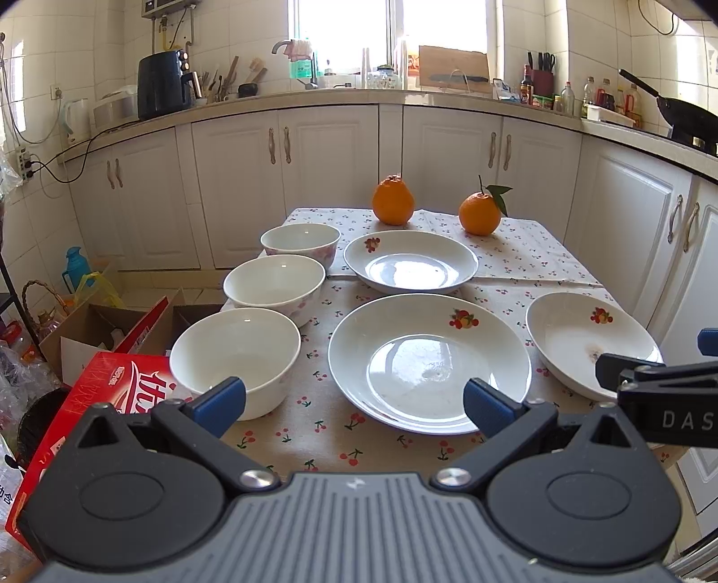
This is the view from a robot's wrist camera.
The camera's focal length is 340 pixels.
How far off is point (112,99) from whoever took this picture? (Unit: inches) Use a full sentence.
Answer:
Along the camera's viewing axis, point (112,99) is 41.8 inches out.
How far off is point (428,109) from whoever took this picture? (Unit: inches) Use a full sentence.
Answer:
Along the camera's viewing axis, point (428,109) is 41.3 inches out.
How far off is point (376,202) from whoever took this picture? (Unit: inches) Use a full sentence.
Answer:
Along the camera's viewing axis, point (376,202) is 23.9 inches out.
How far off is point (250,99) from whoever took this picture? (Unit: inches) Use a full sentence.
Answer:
Along the camera's viewing axis, point (250,99) is 40.1 inches out.
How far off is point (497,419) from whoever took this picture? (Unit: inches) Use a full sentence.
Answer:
Along the camera's viewing axis, point (497,419) is 4.0 inches out.
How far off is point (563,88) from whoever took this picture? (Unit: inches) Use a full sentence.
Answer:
Along the camera's viewing axis, point (563,88) is 43.4 inches out.
